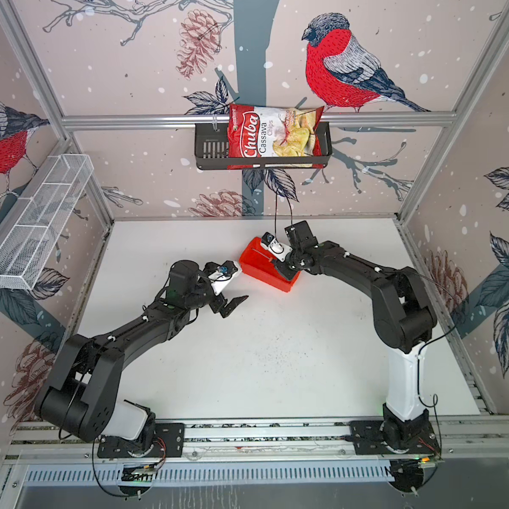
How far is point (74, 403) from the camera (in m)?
0.412
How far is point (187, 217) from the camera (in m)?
1.272
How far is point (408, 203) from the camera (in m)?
1.205
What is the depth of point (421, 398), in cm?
62.8
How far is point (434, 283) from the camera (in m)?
1.088
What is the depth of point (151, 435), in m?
0.677
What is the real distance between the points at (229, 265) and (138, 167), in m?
0.588
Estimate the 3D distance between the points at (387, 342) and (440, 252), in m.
0.653
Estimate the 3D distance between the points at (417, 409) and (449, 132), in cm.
81.9
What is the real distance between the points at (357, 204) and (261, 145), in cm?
54.1
